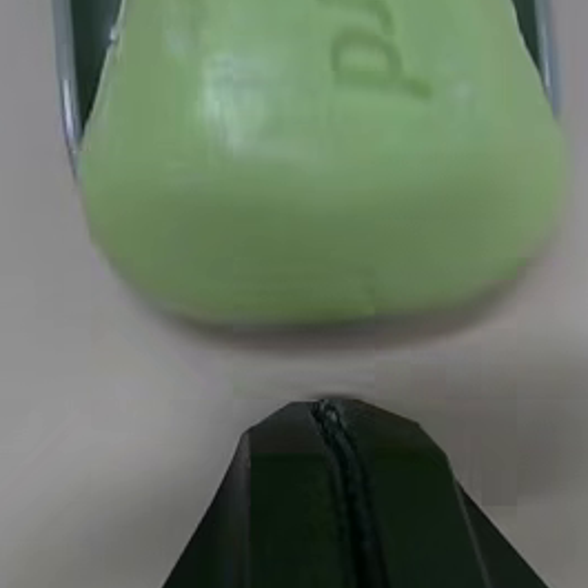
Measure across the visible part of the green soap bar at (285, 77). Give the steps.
Physical span ≈ 4.2 cm
Edges: (103, 77), (538, 77)
Span in pixels = 538 − 103 = 435 px
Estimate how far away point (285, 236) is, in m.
0.079
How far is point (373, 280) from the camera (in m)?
0.081
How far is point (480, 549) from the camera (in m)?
0.070
